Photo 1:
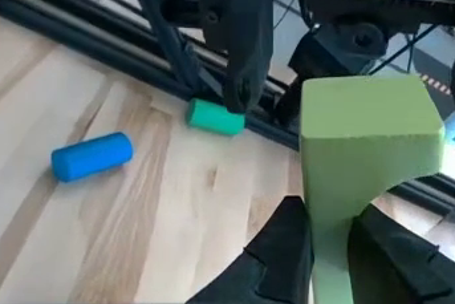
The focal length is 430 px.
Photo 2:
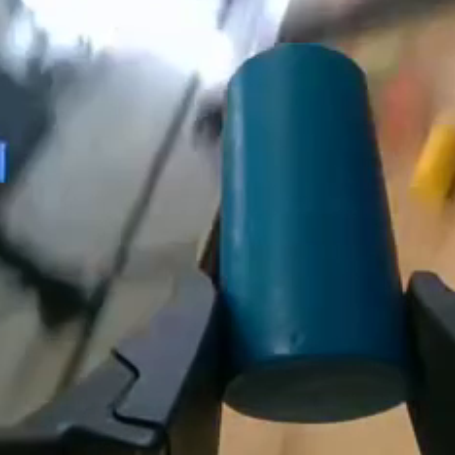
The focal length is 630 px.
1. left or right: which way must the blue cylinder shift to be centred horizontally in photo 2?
Left.
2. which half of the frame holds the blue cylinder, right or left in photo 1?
Left.
